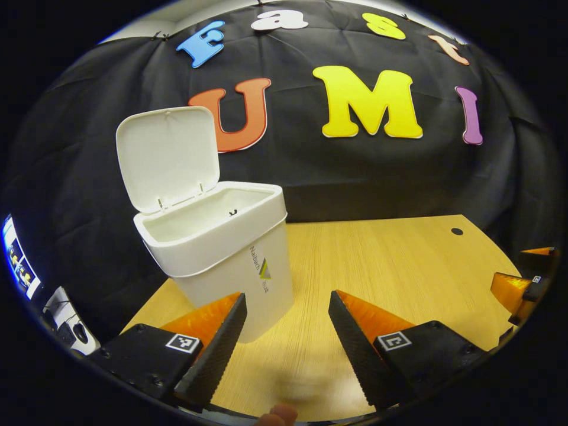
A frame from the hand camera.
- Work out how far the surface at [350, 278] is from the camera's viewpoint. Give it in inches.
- Maybe 15.6 inches.
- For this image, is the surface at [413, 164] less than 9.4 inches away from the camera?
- no
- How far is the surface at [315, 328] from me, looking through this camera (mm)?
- Maybe 287 millimeters.
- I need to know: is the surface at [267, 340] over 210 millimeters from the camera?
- yes
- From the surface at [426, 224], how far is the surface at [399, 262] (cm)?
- ~26.3 centimeters
